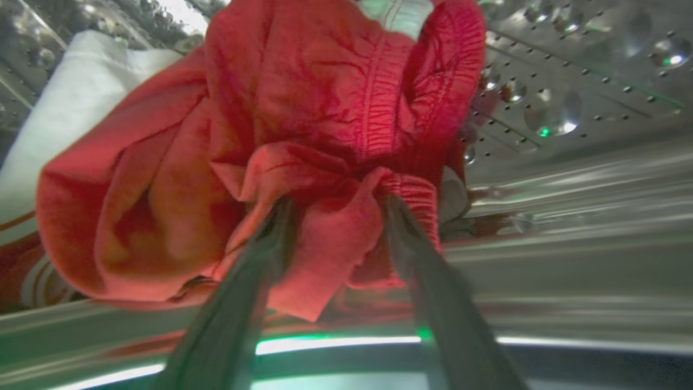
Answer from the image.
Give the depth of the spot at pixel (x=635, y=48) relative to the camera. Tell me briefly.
It's 0.210 m away.
